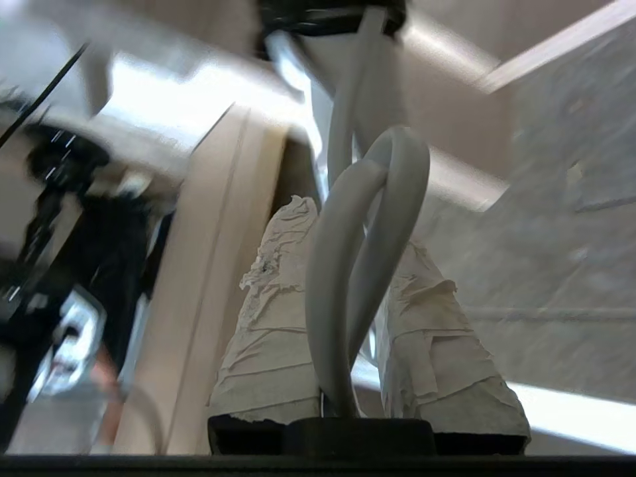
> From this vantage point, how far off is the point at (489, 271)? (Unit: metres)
0.417
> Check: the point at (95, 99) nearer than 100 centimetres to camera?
Yes.
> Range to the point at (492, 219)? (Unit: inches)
17.1
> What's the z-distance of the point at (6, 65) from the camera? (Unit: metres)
0.640
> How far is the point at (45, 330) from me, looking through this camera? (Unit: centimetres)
28.9
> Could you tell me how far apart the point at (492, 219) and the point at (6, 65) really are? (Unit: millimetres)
734
